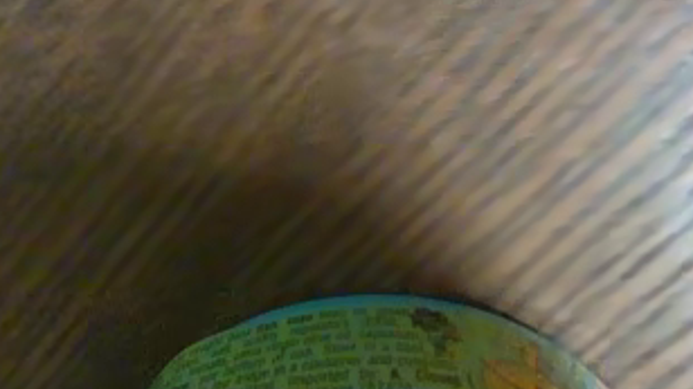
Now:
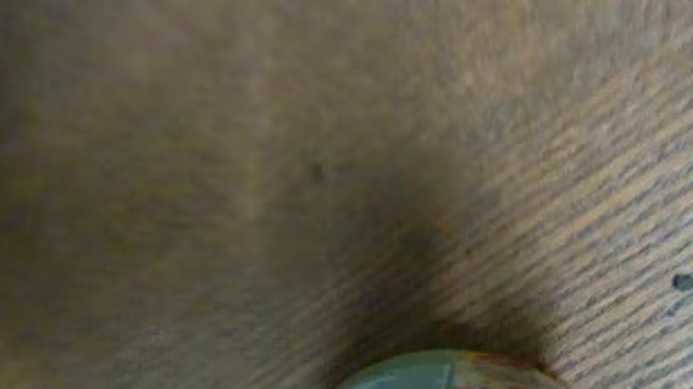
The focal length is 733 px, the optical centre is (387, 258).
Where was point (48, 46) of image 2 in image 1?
out of view
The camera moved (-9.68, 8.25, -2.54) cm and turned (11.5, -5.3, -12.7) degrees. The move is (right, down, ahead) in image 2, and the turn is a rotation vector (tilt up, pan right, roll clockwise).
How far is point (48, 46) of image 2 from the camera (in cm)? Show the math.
Match in image 1: out of view, so can't triangulate
Depth by eye ≈ 14.1 cm
